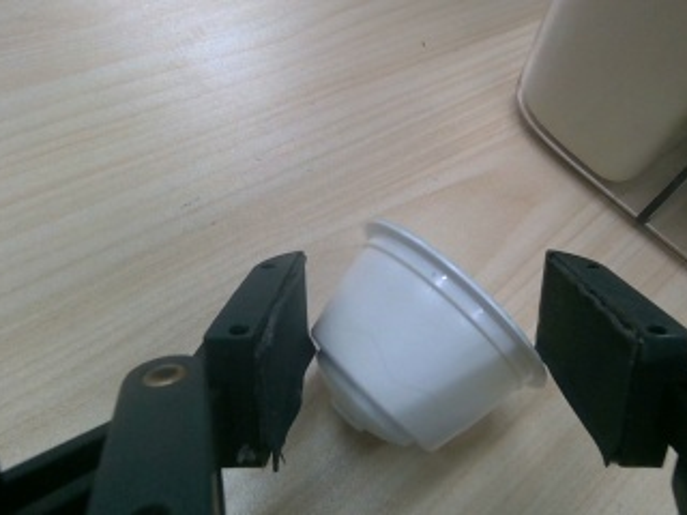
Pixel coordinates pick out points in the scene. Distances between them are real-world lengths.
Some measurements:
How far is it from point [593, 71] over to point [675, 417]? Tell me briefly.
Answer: Looks like 119 millimetres.
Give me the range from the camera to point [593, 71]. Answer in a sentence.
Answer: Point [593, 71] sits about 143 millimetres away.
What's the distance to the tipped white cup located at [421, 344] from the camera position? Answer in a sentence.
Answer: Its depth is about 76 millimetres.
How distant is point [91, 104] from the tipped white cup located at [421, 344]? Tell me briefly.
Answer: 161 millimetres or so.
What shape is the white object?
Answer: Tapered round cup with a rim
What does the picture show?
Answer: A small white plastic cup lies tipped between two black gripper jaws on a light wood-grain surface, with part of a beige object at the upper right.
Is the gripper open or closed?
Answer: Partly open, around the cup
